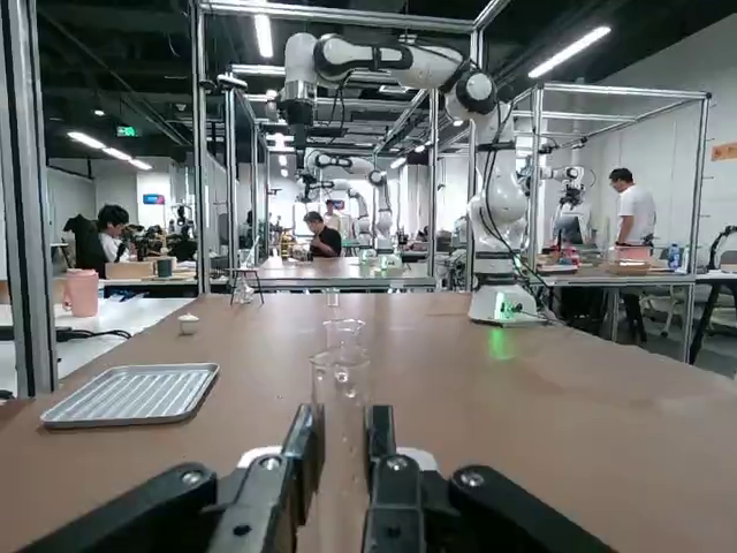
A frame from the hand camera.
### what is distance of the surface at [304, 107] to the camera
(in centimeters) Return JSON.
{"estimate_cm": 115.5}

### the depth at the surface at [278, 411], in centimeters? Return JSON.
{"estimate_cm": 64.5}

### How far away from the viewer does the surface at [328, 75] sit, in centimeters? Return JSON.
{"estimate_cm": 111.9}

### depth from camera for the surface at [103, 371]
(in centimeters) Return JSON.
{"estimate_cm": 81.8}

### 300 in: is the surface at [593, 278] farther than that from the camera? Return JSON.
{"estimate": false}

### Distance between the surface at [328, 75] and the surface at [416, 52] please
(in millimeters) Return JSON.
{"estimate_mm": 229}

